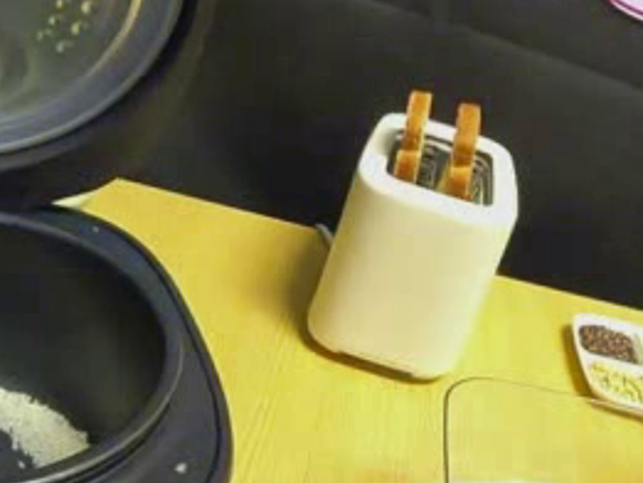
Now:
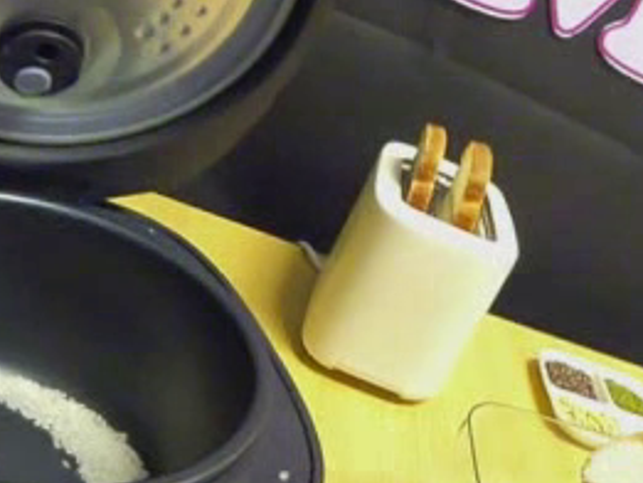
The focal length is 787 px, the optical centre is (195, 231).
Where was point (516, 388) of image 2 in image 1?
[546, 358]
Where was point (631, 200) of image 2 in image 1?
out of view
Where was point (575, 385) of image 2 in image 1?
[612, 349]
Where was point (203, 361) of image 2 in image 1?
[121, 348]
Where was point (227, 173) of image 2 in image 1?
[228, 164]
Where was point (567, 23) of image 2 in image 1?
out of view
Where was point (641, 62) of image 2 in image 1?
out of view
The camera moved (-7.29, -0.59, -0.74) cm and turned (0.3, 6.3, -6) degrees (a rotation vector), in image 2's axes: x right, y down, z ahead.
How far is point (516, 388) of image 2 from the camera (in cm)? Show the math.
Match in image 1: (546, 358)
Lens distortion: too large to triangulate
Depth by eye: about 67.0 cm
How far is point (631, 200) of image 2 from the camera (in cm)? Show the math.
Match in image 1: out of view, so can't triangulate
Depth by eye: about 83.2 cm
